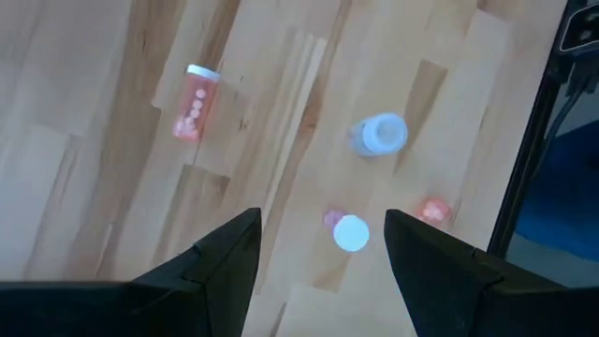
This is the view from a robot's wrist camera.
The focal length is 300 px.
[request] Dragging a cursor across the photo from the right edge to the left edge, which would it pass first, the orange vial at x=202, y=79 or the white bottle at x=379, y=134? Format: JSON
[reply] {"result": "the white bottle"}
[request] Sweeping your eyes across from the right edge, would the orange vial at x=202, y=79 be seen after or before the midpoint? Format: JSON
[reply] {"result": "after"}
